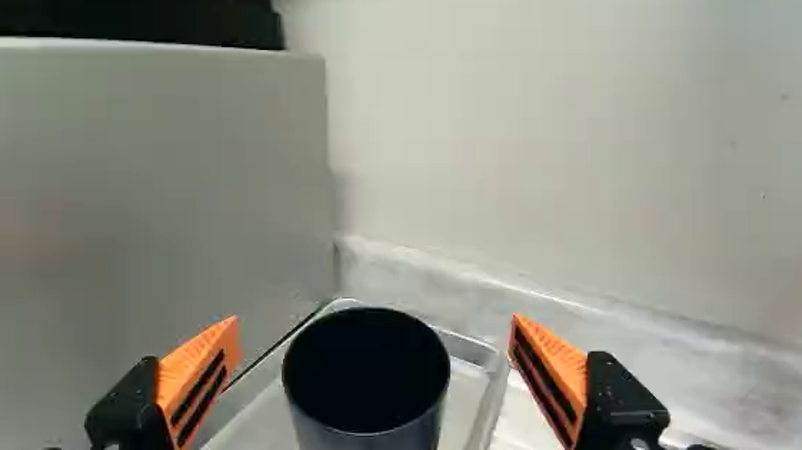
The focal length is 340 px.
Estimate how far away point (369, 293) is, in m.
0.489
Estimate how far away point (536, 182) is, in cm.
35.8
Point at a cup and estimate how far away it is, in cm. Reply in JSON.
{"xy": [366, 372], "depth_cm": 23.0}
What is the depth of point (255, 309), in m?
0.348
